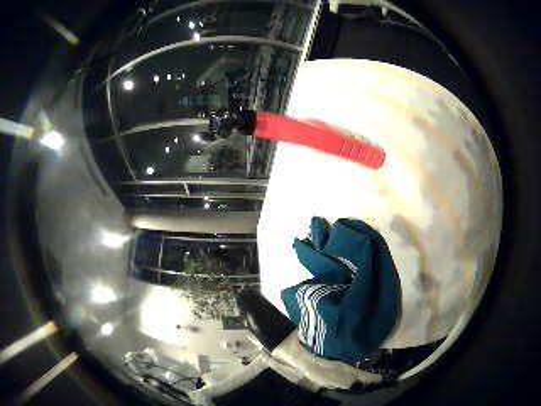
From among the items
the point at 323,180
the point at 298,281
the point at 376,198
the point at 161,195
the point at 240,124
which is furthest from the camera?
the point at 161,195

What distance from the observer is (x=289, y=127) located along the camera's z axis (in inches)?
5.33

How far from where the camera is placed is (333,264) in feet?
0.825

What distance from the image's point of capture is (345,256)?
196 millimetres

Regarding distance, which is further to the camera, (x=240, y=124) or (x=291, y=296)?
(x=291, y=296)

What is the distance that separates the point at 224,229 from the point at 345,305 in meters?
3.170

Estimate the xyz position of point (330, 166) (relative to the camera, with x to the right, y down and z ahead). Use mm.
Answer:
(167, -91, 322)

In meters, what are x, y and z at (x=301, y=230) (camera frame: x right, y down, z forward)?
(0.127, 0.121, 0.481)

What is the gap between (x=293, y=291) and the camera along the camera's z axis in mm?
235

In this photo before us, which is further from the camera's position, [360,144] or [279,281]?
[279,281]

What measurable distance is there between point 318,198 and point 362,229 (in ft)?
0.650

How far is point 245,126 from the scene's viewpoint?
0.444ft

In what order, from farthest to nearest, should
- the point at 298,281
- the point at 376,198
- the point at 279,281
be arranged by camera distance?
the point at 279,281 → the point at 298,281 → the point at 376,198

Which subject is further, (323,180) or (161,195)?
(161,195)

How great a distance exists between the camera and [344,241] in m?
0.190

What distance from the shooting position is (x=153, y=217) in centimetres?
252.7

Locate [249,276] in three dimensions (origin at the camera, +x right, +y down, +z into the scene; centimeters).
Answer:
(-56.6, 219.1, 328.8)

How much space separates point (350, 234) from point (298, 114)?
58.7 cm

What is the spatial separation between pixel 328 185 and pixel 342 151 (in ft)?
0.643

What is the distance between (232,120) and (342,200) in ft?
0.915

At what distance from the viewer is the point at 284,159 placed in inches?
28.64

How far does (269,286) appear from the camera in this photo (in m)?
0.919

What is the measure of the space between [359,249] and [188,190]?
322.9 centimetres
